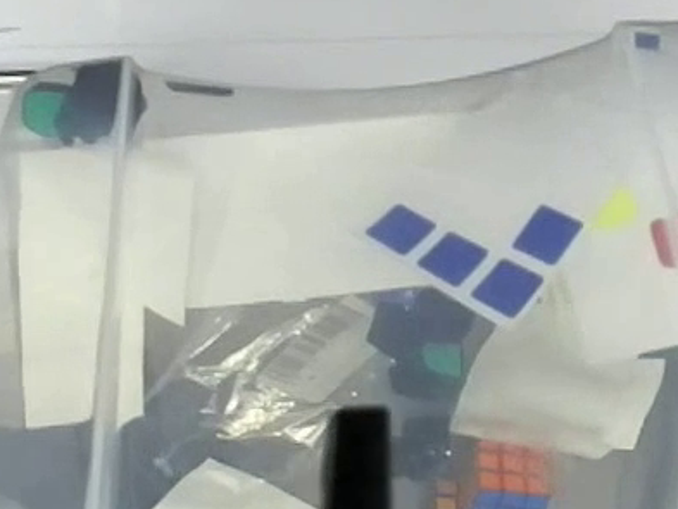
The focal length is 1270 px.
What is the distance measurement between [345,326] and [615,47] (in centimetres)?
12.4

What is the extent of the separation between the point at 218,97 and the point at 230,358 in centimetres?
10.2

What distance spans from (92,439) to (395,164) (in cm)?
13.5

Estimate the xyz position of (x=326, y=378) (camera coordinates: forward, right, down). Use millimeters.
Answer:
(324, -3, 32)

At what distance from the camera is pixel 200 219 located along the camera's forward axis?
351 mm

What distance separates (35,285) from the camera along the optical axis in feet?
1.03

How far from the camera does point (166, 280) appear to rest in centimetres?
33.3

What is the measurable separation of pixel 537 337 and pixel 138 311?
10.1 cm

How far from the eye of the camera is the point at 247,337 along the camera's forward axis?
0.33 meters

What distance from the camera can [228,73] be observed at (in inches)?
24.90

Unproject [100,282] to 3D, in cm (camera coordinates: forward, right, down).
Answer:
(31.8, -5.9, 0.7)

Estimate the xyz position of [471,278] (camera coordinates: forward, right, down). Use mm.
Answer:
(337, 36, 7)

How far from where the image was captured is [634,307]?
318mm

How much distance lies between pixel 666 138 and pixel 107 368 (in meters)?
0.16

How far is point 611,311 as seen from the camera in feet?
1.05

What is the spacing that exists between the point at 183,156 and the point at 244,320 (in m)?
0.06

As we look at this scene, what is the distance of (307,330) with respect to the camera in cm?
32.9

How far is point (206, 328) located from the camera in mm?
327
